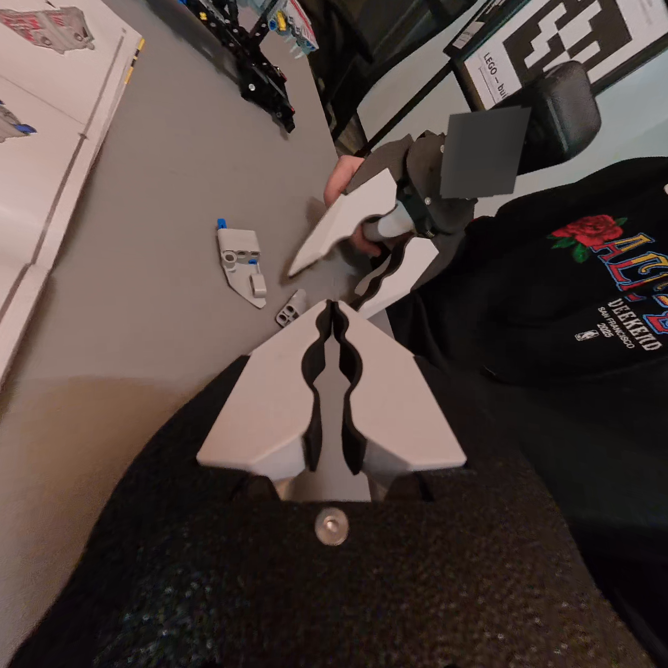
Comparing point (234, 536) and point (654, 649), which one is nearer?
point (234, 536)

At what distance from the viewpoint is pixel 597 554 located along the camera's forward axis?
0.233m

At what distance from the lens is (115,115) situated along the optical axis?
0.152 metres

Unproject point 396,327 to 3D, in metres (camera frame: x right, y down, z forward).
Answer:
(0.078, -0.008, 0.347)

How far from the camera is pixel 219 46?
257 mm

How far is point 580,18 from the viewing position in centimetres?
51.3

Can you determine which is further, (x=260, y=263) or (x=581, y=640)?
(x=260, y=263)

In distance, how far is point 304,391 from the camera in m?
0.083

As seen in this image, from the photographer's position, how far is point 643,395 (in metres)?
0.234

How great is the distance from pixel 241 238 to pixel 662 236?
37.8cm

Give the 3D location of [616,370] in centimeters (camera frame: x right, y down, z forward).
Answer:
(24.9, 3.2, 24.7)

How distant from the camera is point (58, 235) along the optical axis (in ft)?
0.340

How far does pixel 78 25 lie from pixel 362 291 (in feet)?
0.746

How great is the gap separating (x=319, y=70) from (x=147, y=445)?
128.6cm

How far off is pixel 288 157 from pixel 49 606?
12.65 inches

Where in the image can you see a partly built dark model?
(260, 72)

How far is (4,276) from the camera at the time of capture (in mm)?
86

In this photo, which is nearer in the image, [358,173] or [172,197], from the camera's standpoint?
[172,197]
